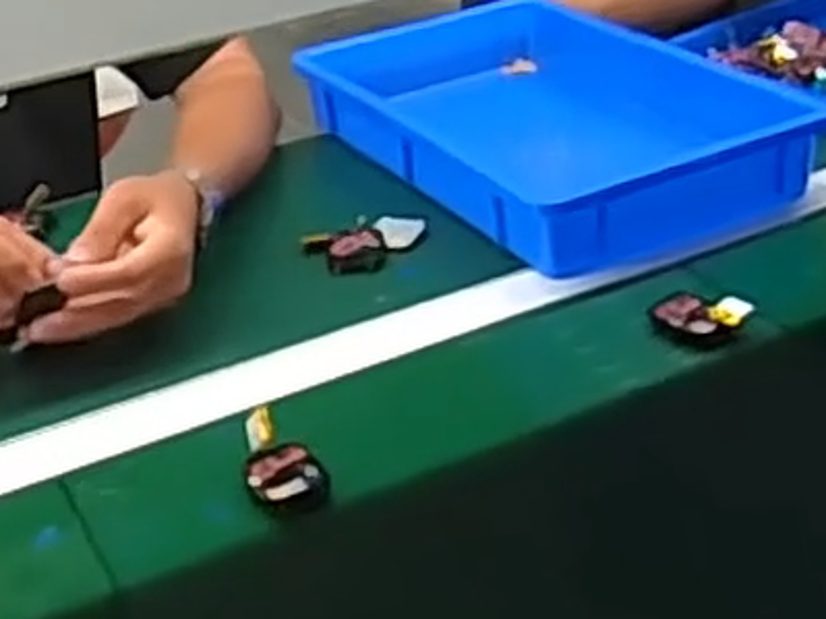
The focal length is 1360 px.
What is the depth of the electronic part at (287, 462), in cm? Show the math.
Edge pixels: (246, 418), (327, 500)
Physical size: about 5.9 cm
Size in pixels = sqrt((327 - 246)^2 + (500 - 418)^2) = 115 px
Depth = focal length * physical size / size in pixels = 1360 * 5.9 / 115 = 69.8 cm
